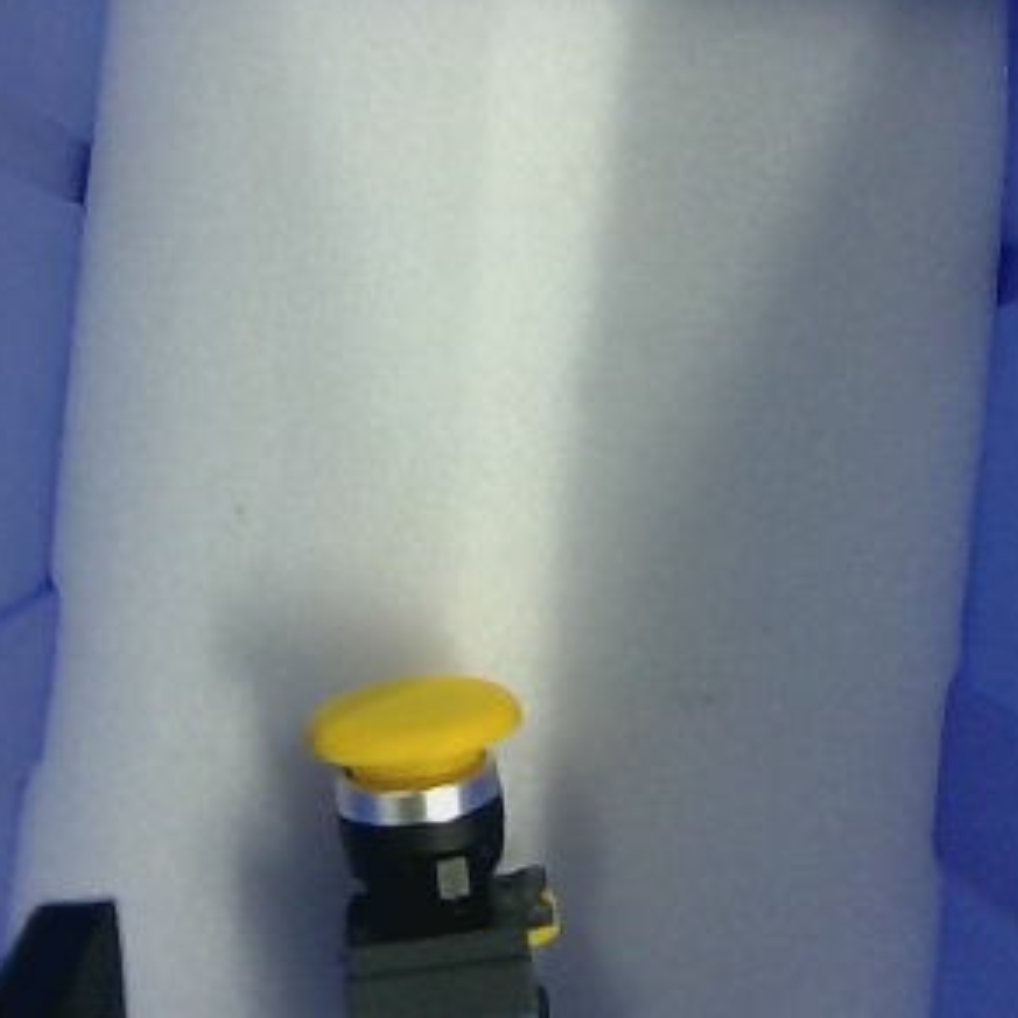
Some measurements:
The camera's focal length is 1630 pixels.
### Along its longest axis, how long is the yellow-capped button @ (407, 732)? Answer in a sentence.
It's 1.4 in long.

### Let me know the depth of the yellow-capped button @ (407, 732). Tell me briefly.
Somewhere near 11.1 in.

